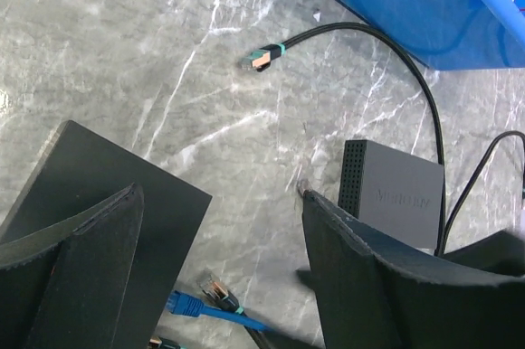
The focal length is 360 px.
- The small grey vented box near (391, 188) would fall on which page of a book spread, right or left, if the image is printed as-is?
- Right.
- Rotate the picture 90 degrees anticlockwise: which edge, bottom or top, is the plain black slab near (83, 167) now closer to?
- Bottom.
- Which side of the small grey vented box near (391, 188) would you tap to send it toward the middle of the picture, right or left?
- Right.
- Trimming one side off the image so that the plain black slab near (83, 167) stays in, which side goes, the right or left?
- Right.
